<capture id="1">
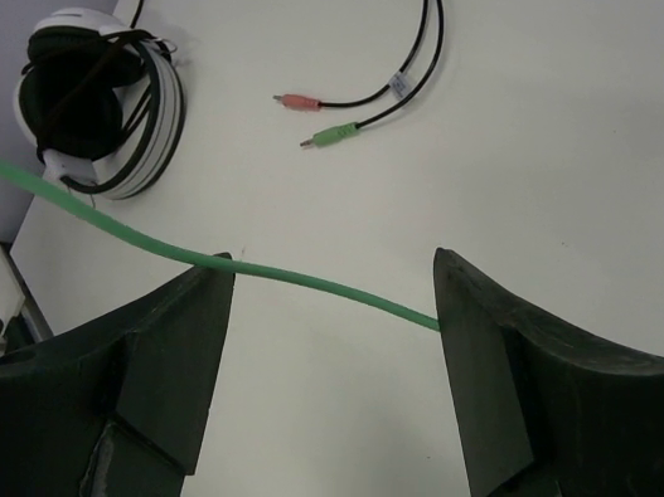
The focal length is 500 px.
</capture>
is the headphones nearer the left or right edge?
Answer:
left
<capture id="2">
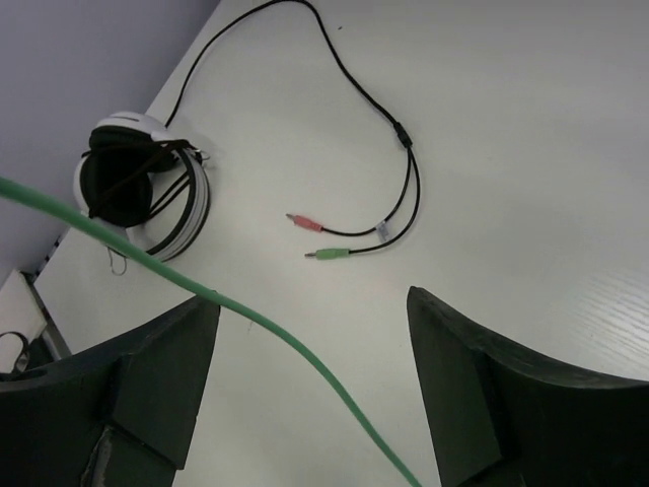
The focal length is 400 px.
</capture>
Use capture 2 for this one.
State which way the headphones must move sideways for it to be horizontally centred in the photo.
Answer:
right
